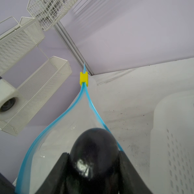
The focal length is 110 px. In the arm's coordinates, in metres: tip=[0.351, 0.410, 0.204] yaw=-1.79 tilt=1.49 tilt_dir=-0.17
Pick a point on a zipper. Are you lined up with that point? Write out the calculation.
Zipper: pixel (24, 169)
Spot straight below the gripper: (90, 157)
Gap right in the picture ≈ -0.063 m
Gap up in the picture ≈ 0.000 m
Picture right, in the arm's axes = (cos(yaw), sin(yaw)) = (cos(-1.79), sin(-1.79)) = (-0.217, -0.976)
Picture up, in the arm's axes = (-sin(yaw), cos(yaw)) = (0.976, -0.217)
Move = gap right · picture right + gap up · picture up = -0.063 · (-0.217, -0.976) + 0.000 · (0.976, -0.217) = (0.014, 0.061) m
New position = tip + move = (0.351, 0.410) + (0.014, 0.061) = (0.365, 0.471) m
Distance to move = √(0.014² + 0.061²) = 0.063 m
Lined up (within 0.02 m)? 0.063 ≥ 0.02, so no
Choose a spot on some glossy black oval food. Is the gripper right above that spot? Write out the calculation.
Glossy black oval food: pixel (93, 140)
Spot straight below the gripper: (90, 157)
Gap right in the picture ≈ 0.015 m
Gap up in the picture ≈ -0.001 m
Picture right, in the arm's axes = (cos(yaw), sin(yaw)) = (cos(-1.79), sin(-1.79)) = (-0.217, -0.976)
Picture up, in the arm's axes = (-sin(yaw), cos(yaw)) = (0.976, -0.217)
Move = gap right · picture right + gap up · picture up = 0.015 · (-0.217, -0.976) + (-0.001) · (0.976, -0.217) = (-0.004, -0.014) m
New position = tip + move = (0.351, 0.410) + (-0.004, -0.014) = (0.347, 0.396) m
Distance to move = √((-0.004)² + (-0.014)²) = 0.015 m
Lined up (within 0.02 m)? 0.015 < 0.02, so yes
